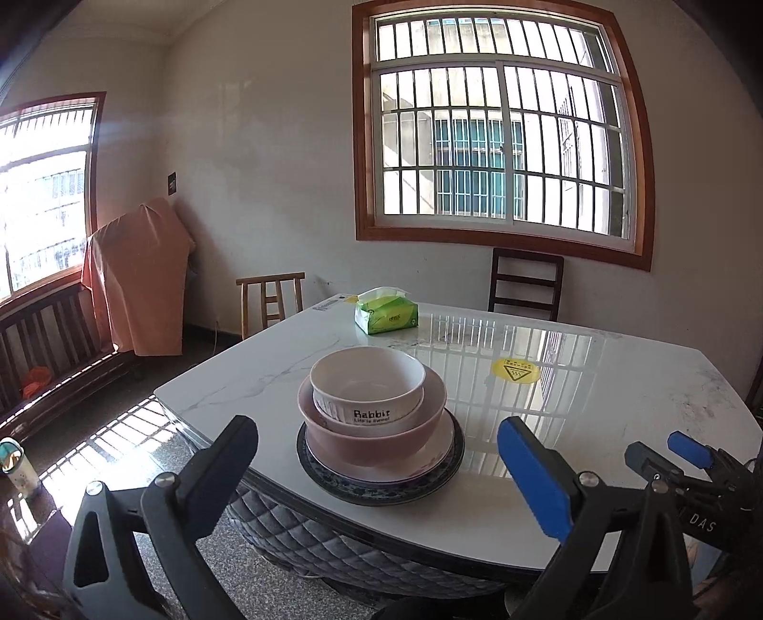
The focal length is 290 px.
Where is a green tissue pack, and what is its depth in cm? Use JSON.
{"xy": [386, 315], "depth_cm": 66.5}
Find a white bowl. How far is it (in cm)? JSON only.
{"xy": [366, 386], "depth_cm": 32.1}
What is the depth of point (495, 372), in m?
0.499
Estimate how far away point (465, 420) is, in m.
0.383
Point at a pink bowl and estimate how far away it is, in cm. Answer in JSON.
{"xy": [376, 433], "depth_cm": 24.7}
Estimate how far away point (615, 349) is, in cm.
54.9
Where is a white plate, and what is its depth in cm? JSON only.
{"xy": [428, 458], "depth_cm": 27.3}
